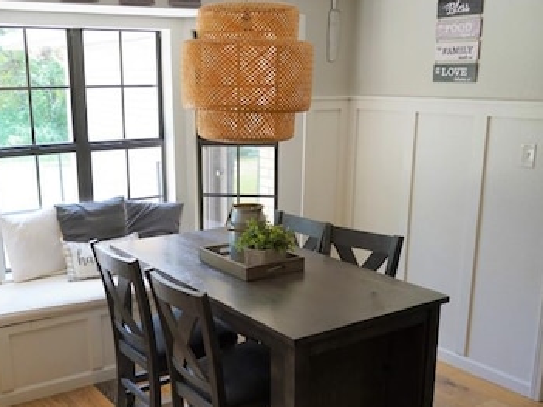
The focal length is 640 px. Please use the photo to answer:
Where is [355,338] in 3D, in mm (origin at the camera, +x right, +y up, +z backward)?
(286, -465, -2189)

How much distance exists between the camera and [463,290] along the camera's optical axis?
3.81m

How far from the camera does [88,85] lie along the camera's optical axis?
3976 millimetres

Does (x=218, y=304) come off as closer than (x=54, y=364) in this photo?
Yes

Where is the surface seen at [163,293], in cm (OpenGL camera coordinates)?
(-40, -33, -230)

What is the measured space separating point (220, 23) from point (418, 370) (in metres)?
1.54

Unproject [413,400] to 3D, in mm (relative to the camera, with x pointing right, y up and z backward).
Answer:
(556, -771, -2488)

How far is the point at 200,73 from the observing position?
7.90ft

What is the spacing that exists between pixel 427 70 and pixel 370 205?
37.4 inches

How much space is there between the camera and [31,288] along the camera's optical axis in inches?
140

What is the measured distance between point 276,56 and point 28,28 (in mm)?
2037

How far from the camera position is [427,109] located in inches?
153

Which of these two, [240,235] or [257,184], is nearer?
[240,235]

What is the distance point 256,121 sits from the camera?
249 cm

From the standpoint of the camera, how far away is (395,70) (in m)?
4.11

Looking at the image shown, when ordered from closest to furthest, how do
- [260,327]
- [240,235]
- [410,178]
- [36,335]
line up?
[260,327], [240,235], [36,335], [410,178]

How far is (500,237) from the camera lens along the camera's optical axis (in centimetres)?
359

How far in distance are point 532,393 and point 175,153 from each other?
2570mm

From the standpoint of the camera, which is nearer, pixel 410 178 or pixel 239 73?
pixel 239 73

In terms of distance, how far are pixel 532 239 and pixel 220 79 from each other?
1.99 m

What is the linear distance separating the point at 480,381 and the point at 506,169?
1.22m

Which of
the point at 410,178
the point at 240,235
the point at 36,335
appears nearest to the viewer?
the point at 240,235

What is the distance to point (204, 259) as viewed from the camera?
2.86m
